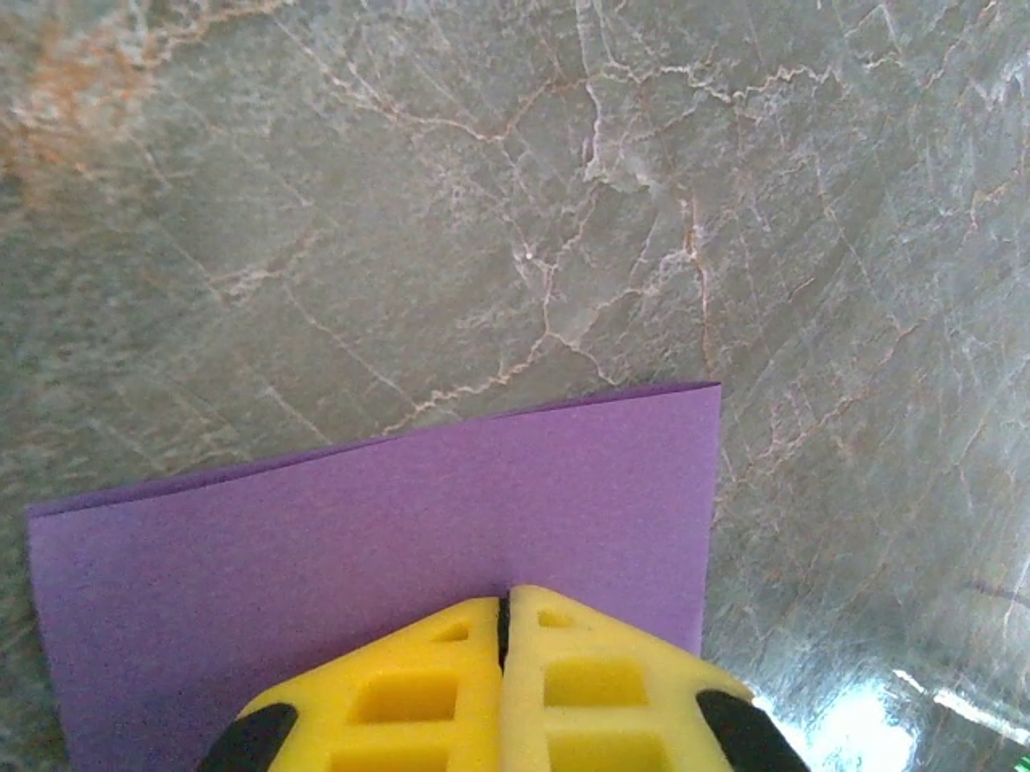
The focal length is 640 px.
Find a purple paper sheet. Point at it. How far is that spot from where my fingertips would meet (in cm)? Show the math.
Where the fingertips would meet: at (515, 621), depth ≈ 9.4 cm
Purple paper sheet: at (190, 591), depth ≈ 6.7 cm
Ahead = object depth - fingertip depth = 6.7 - 9.4 = -2.7 cm
Right of the fingertips ≈ -3.5 cm
Down from the fingertips ≈ -1.3 cm
Total distance = sqrt(ahead^2 + right^2 + down^2) = sqrt((-2.7)^2 + (-3.5)^2 + (-1.3)^2) = 4.6 cm
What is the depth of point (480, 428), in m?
0.085
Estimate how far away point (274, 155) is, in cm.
6.6
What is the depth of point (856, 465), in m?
0.149
